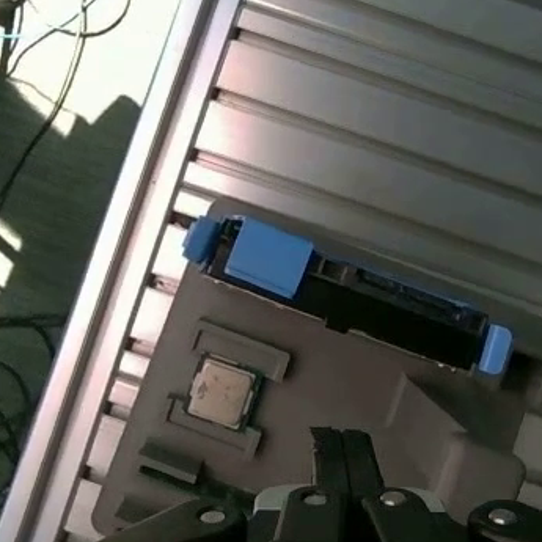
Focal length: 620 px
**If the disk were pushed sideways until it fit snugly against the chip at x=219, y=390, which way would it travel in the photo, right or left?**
Left.

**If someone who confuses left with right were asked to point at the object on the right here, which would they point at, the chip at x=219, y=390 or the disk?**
The chip.

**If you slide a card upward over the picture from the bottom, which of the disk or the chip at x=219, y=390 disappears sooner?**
The chip.

